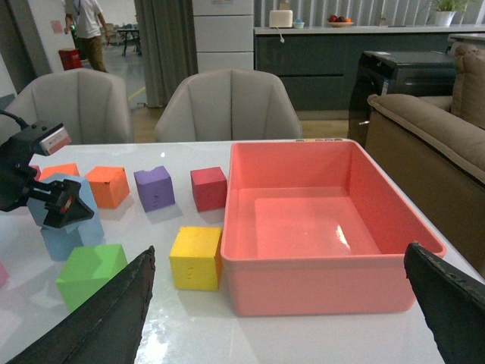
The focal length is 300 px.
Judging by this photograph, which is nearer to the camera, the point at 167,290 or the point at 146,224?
the point at 167,290

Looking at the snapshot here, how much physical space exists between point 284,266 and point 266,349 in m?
0.104

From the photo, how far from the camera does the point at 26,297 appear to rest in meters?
0.411

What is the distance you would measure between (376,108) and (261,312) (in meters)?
1.557

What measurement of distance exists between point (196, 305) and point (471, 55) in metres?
1.704

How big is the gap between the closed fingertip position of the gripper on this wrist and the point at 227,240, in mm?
256

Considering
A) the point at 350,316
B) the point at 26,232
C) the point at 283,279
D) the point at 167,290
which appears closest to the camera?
the point at 283,279

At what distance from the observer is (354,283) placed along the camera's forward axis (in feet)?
1.112

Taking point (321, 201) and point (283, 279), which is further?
point (321, 201)

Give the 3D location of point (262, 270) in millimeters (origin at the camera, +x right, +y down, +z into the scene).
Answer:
(21, 91, 325)

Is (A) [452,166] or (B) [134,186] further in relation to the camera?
(A) [452,166]

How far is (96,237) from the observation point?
0.491 metres

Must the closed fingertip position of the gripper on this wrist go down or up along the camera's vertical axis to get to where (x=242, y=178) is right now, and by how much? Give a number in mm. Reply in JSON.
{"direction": "up", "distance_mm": 37}

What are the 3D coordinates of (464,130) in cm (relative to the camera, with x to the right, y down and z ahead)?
(80.0, -20.1, 108.0)

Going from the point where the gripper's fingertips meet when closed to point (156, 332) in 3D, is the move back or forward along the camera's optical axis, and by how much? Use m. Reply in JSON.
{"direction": "forward", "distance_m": 0.261}

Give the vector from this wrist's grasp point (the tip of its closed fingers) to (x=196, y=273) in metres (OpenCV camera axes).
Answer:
(-0.069, 0.092, 0.293)

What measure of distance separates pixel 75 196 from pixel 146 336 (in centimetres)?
20.1

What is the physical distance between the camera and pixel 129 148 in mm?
866

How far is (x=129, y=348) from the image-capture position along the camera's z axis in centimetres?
8.2

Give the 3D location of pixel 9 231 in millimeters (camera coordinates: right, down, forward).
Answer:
(-418, 81, 535)

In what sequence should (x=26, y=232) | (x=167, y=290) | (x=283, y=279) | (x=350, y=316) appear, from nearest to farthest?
(x=283, y=279) < (x=350, y=316) < (x=167, y=290) < (x=26, y=232)

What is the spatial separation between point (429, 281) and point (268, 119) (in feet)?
3.197

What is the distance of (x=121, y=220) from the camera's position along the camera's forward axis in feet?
1.839

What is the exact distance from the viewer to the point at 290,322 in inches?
14.55

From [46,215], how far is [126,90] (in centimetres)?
75.7

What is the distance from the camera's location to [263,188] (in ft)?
2.116

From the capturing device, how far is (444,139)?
1.114m
